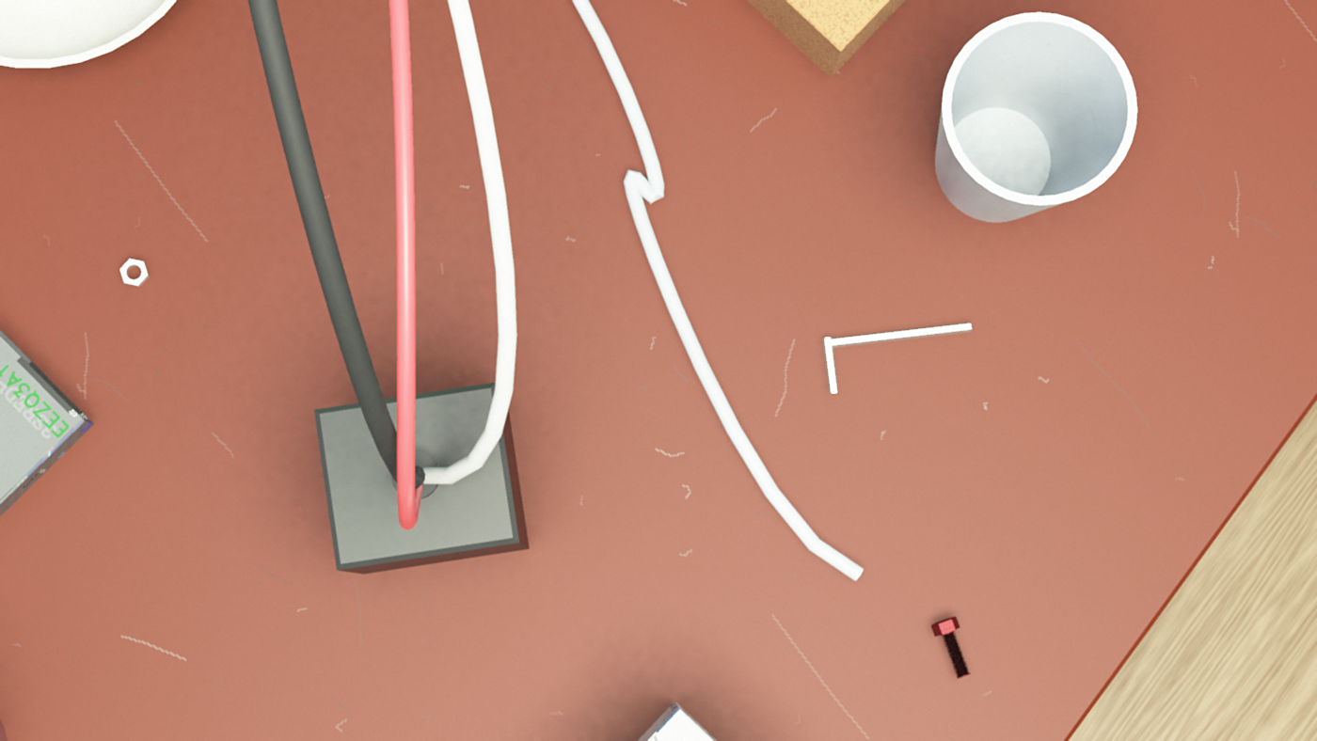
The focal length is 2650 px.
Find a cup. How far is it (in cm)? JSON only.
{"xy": [1032, 117], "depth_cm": 106.5}
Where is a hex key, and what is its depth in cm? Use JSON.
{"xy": [880, 338], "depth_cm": 106.0}
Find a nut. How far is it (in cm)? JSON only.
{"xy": [129, 266], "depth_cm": 105.9}
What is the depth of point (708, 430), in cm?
106.0
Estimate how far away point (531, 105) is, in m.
1.07
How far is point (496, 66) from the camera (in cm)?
107.2
